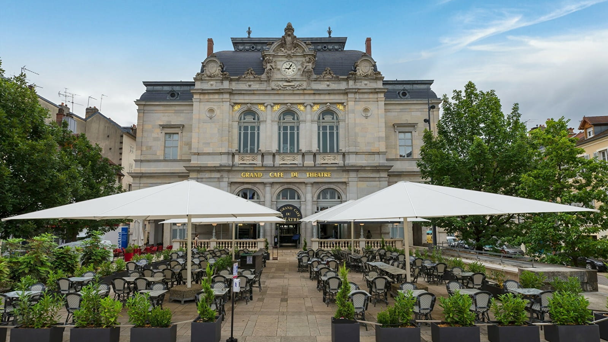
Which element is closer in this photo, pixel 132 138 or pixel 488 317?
pixel 488 317

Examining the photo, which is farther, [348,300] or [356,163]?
[356,163]

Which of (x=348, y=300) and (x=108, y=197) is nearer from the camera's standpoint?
(x=348, y=300)

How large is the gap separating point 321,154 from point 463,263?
777 inches

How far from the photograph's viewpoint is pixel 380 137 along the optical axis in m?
35.6

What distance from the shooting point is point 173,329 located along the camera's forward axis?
7.81 metres

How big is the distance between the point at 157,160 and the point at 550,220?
3269cm

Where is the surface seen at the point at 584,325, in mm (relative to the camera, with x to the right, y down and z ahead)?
(5599, 3080, 7703)

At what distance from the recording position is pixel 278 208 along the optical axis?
34500 millimetres

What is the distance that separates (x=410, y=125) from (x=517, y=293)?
2931cm

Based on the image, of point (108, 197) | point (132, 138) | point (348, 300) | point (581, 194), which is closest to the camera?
point (348, 300)

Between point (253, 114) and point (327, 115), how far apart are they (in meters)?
7.06

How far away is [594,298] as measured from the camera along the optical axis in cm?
1237

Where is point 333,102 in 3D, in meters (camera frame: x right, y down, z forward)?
(2.75, -6.45, 36.25)

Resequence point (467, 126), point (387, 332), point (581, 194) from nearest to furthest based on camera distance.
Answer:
point (387, 332), point (581, 194), point (467, 126)

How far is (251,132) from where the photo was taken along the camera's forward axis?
3628 centimetres

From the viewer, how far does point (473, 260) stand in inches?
754

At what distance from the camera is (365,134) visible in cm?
3559

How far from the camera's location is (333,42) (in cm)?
4166

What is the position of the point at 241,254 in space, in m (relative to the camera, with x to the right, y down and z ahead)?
(-3.28, 4.38, 20.14)

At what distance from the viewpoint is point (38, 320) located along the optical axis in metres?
7.76

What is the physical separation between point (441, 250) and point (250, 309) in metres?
15.4

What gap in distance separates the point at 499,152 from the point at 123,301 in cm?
2148
